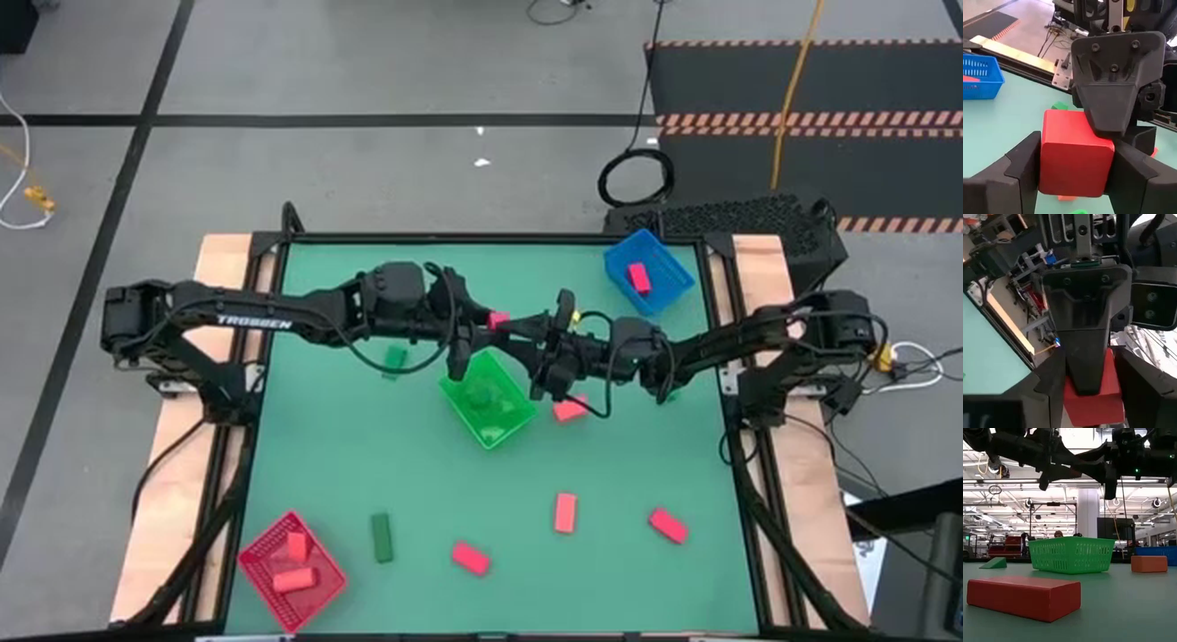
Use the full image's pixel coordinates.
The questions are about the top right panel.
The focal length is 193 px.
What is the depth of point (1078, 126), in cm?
9.3
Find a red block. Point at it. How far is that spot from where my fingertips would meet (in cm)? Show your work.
Where the fingertips would meet: at (1068, 142), depth ≈ 11.0 cm
Red block: at (1074, 151), depth ≈ 8.1 cm
Ahead = object depth - fingertip depth = 8.1 - 11.0 = -2.9 cm
Right of the fingertips ≈ 0.0 cm
Down from the fingertips ≈ -0.1 cm
Straight-line distance = √(ahead² + right² + down²) = √((-2.9)² + 0.0² + (-0.1)²) = 2.9 cm
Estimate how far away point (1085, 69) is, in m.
0.12
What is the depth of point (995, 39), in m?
2.54
